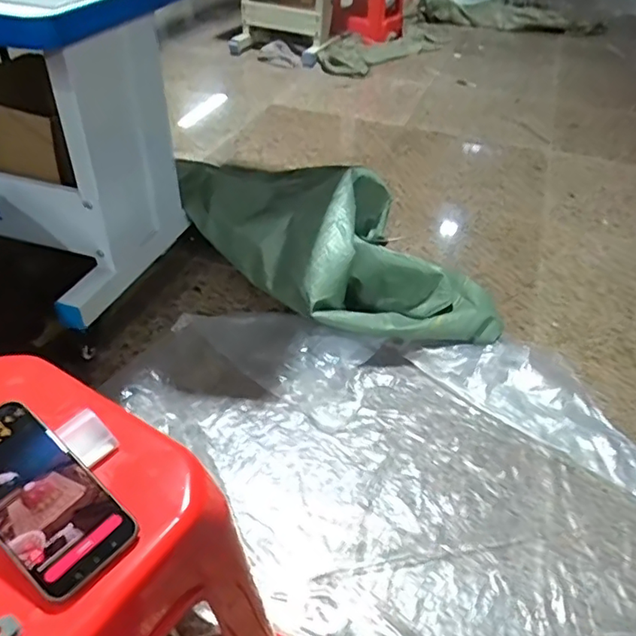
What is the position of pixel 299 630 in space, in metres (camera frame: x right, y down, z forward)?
(-0.028, 0.473, 0.846)

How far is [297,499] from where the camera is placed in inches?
40.36

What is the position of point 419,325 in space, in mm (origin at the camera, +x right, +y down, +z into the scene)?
(242, 19, 1329)

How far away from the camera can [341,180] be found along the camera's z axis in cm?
138.7

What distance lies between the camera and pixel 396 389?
1246 millimetres

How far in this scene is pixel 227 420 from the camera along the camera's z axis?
115.9 centimetres

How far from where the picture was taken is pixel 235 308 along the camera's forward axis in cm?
142.6

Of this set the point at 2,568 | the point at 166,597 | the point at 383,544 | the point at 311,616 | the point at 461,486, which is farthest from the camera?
the point at 461,486

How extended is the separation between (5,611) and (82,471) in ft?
0.34

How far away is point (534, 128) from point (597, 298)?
1.35m

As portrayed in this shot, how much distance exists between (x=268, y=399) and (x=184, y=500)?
734 millimetres

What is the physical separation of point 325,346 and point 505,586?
1.869 ft

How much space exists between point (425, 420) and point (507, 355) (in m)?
0.28

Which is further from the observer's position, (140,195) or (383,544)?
(140,195)

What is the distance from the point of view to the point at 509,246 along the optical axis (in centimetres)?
174.5

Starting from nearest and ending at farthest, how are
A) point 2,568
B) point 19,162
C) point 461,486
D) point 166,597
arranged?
point 2,568, point 166,597, point 461,486, point 19,162

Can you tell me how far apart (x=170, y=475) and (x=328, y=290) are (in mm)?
801

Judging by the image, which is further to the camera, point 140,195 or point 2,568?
point 140,195

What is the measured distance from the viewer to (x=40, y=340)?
1.21 metres

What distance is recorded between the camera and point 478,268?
5.549ft

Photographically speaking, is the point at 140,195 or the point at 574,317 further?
the point at 574,317

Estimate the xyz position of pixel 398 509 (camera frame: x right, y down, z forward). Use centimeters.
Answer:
(14.6, 34.9, 101.9)

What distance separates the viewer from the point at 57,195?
3.938ft
